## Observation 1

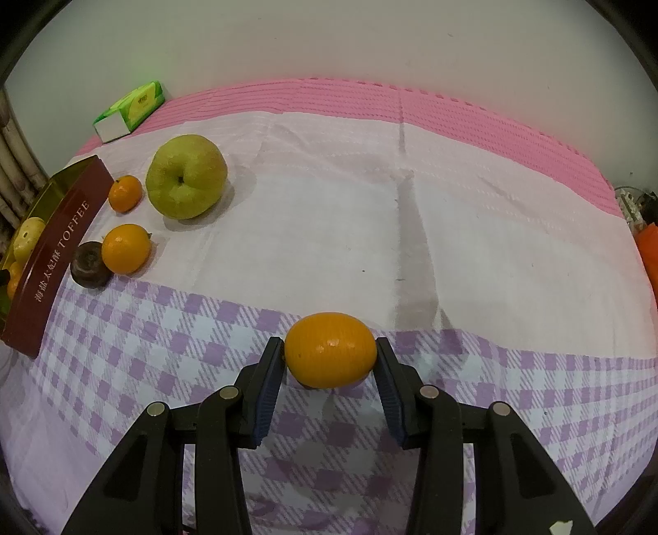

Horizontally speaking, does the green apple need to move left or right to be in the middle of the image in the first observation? Right
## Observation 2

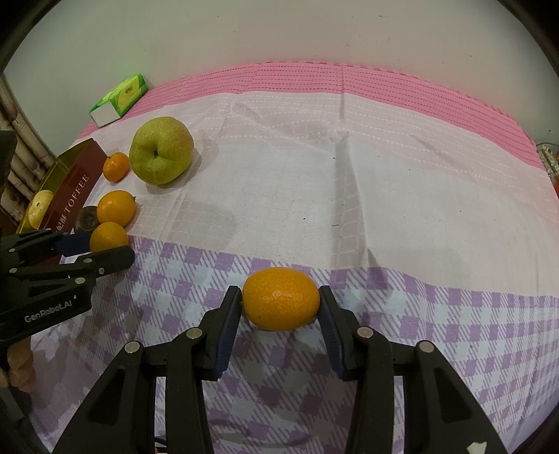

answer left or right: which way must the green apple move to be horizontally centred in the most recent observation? Right
